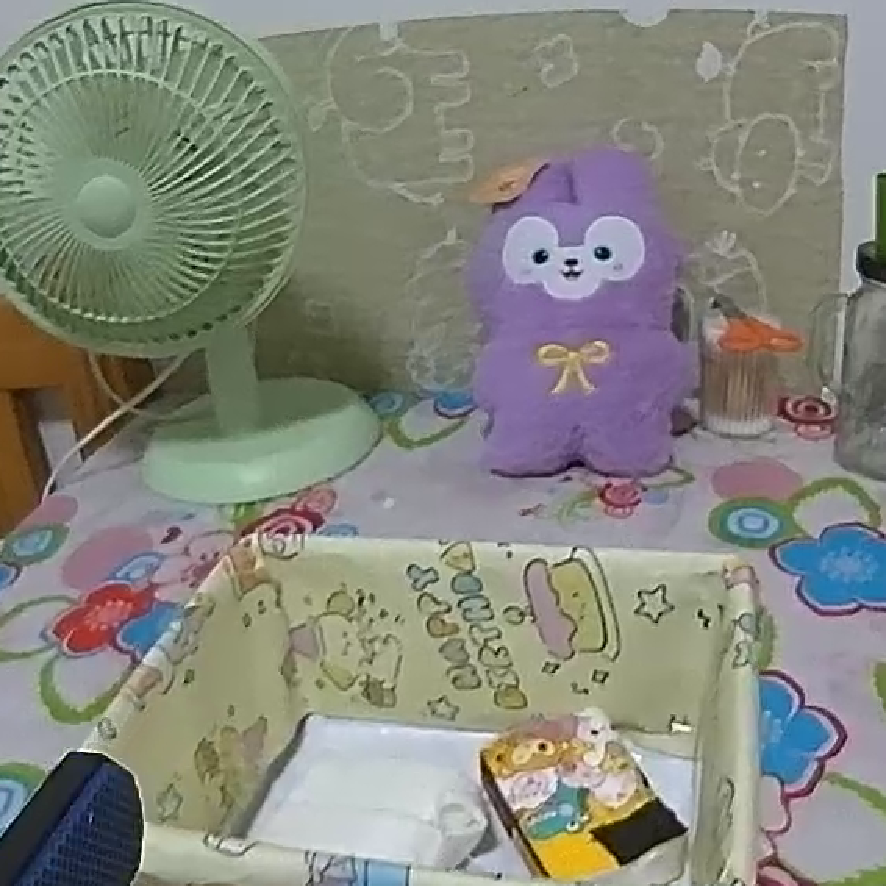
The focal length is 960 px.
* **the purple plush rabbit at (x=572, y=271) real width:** 12 centimeters
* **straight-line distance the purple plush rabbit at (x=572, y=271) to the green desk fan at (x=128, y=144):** 28 centimeters
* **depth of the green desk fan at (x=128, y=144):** 46 centimeters
